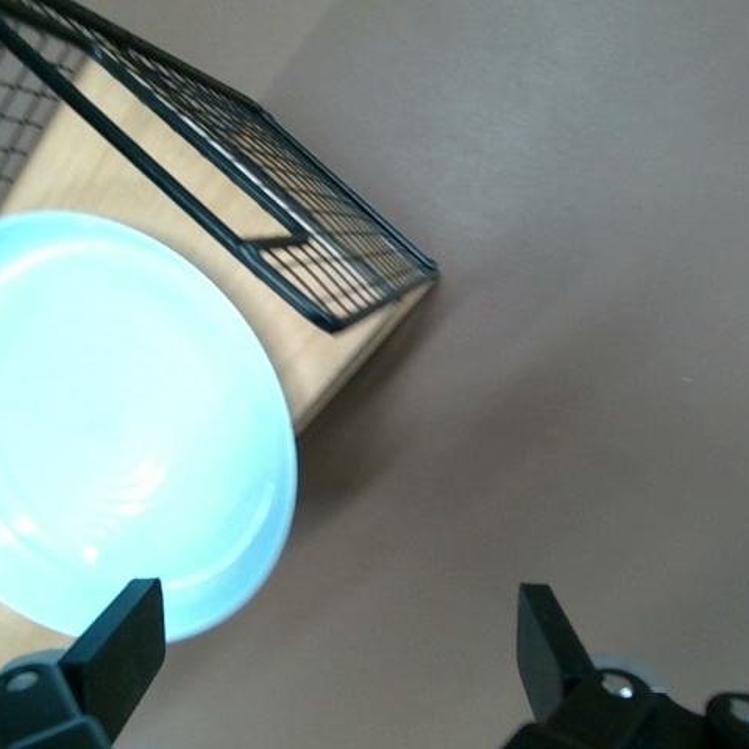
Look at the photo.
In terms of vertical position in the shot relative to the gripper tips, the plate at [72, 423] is further up.
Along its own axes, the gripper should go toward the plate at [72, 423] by 128 millimeters to the left and 27 millimeters up.
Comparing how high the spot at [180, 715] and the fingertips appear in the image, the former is lower.
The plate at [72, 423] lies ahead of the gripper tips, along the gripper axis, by 109 millimeters.
